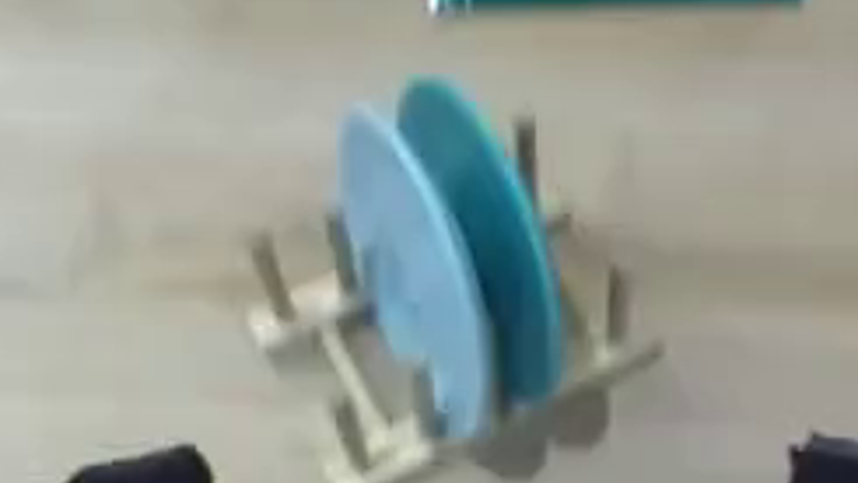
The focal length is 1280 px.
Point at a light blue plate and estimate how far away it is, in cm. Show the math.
Location: (450, 134)
Edge pixels: (433, 78), (554, 387)
Size in the image = √((554 - 433)² + (387 - 78)²) = 332 px
Real size ≈ 10.2 cm
Depth = focal length · real size / size in the image = 1280 · 10.2 / 332 = 39.3 cm
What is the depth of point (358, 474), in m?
0.440
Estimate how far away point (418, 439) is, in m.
0.444
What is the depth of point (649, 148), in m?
0.514
